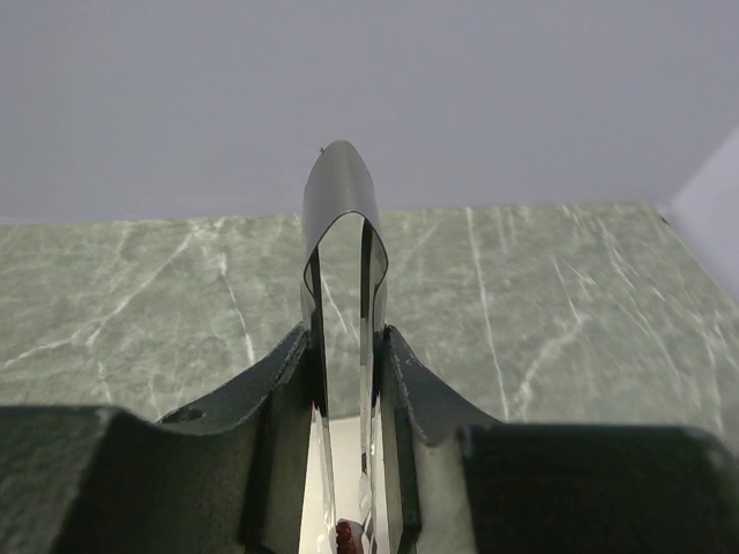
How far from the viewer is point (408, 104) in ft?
1.603

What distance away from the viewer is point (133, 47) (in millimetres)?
381

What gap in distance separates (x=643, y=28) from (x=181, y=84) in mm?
480

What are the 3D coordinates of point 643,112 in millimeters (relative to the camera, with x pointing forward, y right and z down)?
(576, 356, -216)

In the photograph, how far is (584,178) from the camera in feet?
2.135

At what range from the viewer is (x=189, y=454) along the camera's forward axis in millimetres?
46

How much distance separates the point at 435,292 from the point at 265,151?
24.9 cm

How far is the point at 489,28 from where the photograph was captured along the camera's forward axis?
1.444ft

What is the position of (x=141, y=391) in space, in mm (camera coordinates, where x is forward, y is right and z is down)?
(395, -200, 99)

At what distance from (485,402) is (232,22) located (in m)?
0.420

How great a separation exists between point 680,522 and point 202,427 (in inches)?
2.29

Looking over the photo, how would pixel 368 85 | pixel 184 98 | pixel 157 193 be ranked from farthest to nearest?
1. pixel 157 193
2. pixel 368 85
3. pixel 184 98

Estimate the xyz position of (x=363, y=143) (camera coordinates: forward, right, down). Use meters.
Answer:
(0.516, -0.005, -0.156)

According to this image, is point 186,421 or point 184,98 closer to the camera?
point 186,421

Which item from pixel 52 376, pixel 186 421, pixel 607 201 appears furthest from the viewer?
pixel 607 201

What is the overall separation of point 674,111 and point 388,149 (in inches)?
15.33

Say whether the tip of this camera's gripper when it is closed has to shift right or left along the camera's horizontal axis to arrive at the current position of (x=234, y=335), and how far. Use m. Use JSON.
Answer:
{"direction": "left", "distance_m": 0.125}

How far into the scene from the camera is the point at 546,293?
1.833 ft

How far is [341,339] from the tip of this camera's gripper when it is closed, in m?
0.320

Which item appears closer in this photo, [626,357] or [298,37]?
[298,37]

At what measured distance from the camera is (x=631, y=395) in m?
0.488

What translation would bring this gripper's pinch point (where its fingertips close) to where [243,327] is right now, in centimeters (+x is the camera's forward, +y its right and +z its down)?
(30.4, -11.9, 3.0)

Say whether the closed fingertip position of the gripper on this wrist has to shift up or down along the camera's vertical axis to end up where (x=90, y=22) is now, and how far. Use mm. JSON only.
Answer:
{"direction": "up", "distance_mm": 225}

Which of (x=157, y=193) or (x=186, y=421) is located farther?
(x=157, y=193)

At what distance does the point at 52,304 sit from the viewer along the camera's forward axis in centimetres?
43.1

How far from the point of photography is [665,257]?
25.48 inches

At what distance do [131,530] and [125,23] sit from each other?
0.438m
